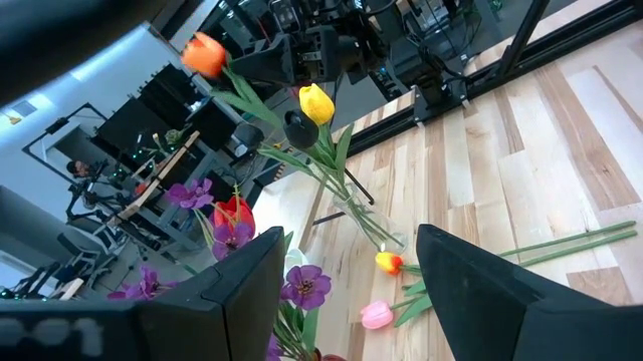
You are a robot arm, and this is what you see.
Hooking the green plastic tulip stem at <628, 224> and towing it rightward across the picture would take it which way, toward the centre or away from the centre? away from the centre
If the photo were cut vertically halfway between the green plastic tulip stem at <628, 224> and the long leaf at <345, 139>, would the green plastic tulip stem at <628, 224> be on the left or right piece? right
